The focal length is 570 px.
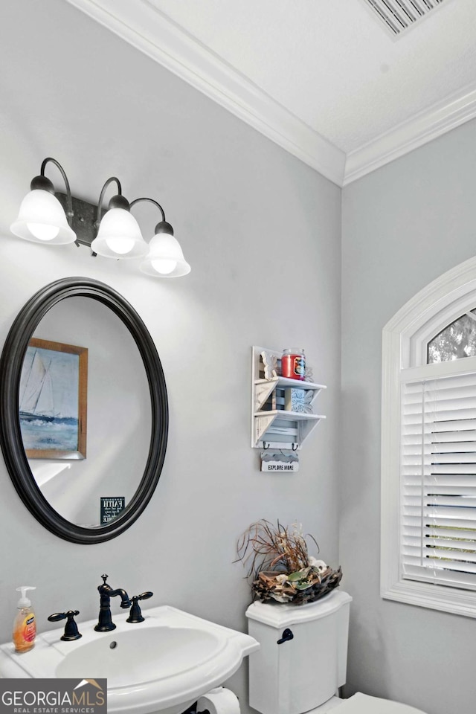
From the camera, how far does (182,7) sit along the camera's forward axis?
183cm

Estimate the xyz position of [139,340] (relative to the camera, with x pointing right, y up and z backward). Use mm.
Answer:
(-306, 52, -1758)

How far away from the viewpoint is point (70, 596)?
153 cm

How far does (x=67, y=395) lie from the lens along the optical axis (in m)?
1.59

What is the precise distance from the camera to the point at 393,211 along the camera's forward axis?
8.16ft

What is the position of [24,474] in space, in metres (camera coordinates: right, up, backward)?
(-0.54, -0.30, -1.44)

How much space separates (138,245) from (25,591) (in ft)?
3.14

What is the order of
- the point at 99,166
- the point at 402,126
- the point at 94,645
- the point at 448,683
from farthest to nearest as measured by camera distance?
the point at 402,126, the point at 448,683, the point at 99,166, the point at 94,645

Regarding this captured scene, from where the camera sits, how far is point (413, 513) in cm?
226

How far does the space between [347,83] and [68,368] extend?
1.53 m

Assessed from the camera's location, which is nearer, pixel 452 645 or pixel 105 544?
pixel 105 544

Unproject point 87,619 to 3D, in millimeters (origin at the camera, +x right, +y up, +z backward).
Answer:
(-416, -726, -1562)

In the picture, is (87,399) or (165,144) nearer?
(87,399)

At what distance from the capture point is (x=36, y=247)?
155cm

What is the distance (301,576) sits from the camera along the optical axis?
1.98 meters

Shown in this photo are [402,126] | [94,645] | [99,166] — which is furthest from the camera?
[402,126]

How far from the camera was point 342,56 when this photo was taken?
6.69 ft

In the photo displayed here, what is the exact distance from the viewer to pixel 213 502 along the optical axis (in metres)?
1.96

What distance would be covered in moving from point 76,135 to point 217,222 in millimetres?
602

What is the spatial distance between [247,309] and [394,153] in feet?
3.35

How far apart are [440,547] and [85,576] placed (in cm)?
135

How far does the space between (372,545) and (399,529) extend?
0.50 ft
